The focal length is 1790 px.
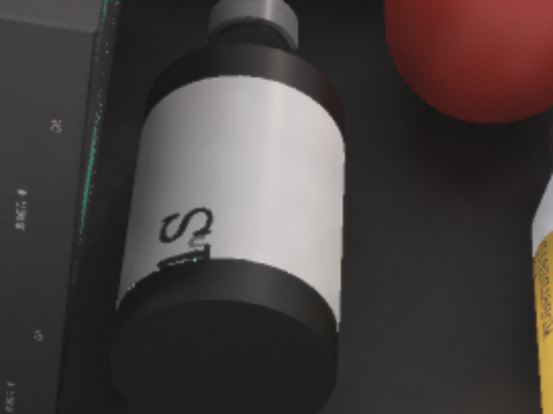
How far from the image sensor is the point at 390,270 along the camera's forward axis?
0.581 meters

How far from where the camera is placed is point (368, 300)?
57.1 centimetres

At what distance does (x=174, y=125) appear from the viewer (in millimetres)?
540

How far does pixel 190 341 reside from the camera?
49.9 cm

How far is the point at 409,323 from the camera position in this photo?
56.5 centimetres
